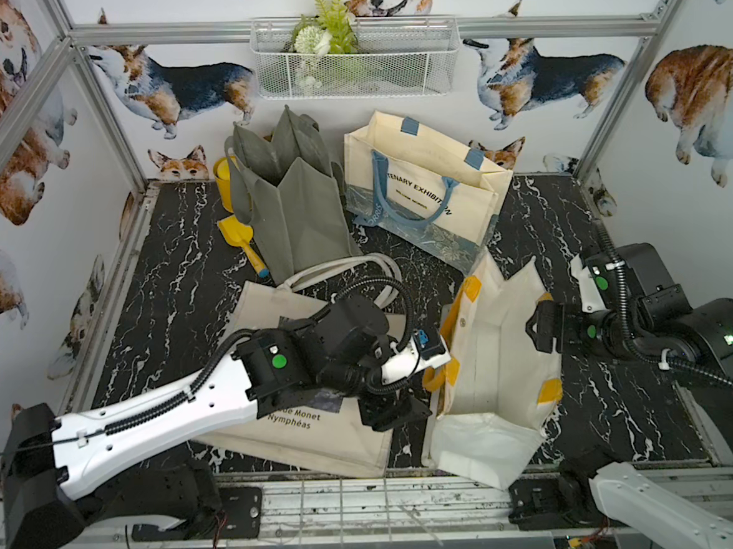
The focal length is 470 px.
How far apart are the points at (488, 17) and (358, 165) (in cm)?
40.1
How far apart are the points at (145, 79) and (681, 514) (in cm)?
117.2
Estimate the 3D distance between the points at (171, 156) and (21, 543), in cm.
94.8
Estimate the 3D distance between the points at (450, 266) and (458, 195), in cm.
21.2
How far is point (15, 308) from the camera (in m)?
0.783
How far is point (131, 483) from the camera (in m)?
0.538
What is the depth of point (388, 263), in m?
1.058
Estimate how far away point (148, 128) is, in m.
1.137
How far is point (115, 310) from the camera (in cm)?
101.8
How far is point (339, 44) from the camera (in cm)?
84.8
